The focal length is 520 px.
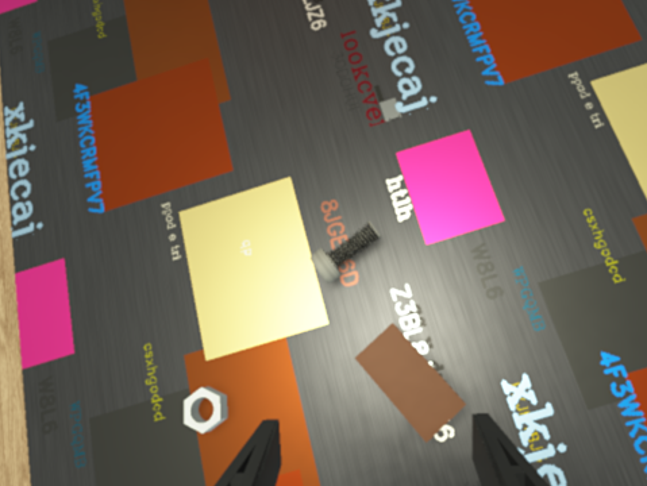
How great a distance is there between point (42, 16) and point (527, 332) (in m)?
0.383

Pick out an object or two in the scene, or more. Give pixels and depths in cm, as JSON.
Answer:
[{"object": "nut", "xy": [193, 413], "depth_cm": 28.0}, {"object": "block", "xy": [409, 382], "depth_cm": 24.2}, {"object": "bolt", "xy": [343, 253], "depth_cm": 27.6}]

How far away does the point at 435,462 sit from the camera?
25.7 centimetres

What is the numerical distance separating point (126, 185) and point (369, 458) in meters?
0.214

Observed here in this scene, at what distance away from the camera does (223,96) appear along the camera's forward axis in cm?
32.9

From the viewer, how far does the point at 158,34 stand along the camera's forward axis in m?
0.350

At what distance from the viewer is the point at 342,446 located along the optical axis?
0.267m

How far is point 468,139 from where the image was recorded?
0.950ft

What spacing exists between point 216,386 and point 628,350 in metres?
0.214

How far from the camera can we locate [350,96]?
12.24 inches

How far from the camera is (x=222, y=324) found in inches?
11.61

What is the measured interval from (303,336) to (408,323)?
5.7 centimetres

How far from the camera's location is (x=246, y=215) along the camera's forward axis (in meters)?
0.307

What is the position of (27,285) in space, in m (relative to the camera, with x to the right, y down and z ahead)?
(-0.176, 0.025, 0.325)

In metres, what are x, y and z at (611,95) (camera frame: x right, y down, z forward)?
(0.164, -0.084, 0.278)
